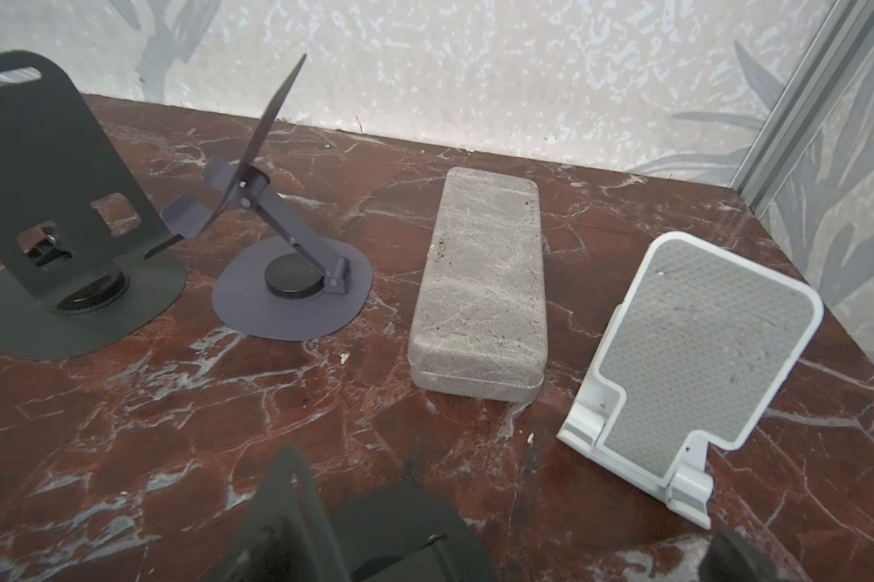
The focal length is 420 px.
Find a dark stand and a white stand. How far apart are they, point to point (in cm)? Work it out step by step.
Dark stand: pixel (32, 201), depth ≈ 16.9 cm
White stand: pixel (704, 358), depth ≈ 17.2 cm
Gap in the image plane ≈ 27.7 cm
Depth gap = 17.2 - 16.9 = 0.3 cm
Total distance = √(gap in the image plane² + depth gap²) = √(27.7² + 0.3²) = 27.7 cm
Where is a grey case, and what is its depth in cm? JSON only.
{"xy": [484, 292], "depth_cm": 21.9}
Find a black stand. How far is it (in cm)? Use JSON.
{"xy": [399, 521], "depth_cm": 17.1}
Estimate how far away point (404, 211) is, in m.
0.315
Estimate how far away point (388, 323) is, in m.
0.240
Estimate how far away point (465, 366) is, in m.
0.197
